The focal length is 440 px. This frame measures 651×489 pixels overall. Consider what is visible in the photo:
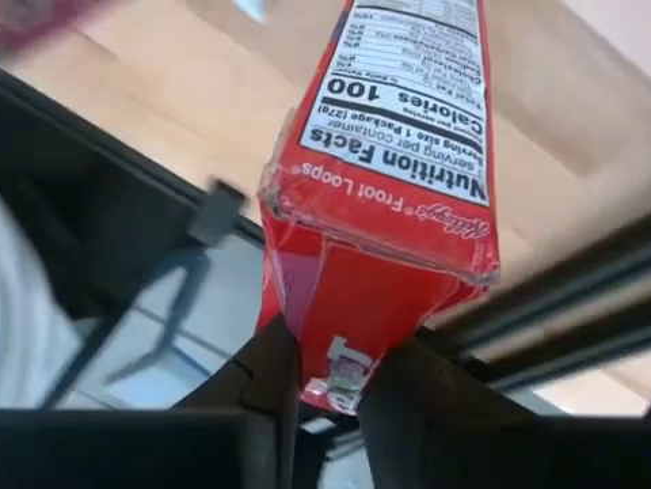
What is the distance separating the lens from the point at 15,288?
1.546 feet

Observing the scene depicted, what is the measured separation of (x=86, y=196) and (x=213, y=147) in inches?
5.29

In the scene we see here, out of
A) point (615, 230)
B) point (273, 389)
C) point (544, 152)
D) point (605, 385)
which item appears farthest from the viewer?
point (605, 385)

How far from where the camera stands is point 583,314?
286mm

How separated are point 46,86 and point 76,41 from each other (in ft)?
0.15

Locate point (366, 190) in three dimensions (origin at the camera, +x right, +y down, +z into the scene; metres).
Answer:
(0.007, -0.009, 0.078)

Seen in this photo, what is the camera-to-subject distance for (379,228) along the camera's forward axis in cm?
7.5

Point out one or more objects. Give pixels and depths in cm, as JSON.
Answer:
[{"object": "wooden table", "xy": [187, 56], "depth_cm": 22.3}]

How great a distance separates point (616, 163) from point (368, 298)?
19.5 centimetres

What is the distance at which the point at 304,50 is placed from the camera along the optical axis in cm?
20.9

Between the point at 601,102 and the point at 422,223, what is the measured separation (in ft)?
0.56

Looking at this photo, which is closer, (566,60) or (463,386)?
(463,386)

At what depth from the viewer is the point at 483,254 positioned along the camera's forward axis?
0.08 metres

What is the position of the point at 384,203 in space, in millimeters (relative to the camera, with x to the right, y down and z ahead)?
(10, -7, 78)

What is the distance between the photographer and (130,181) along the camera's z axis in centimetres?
29.7

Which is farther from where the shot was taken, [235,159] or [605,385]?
[605,385]

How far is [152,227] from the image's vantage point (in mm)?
329

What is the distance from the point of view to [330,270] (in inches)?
3.09
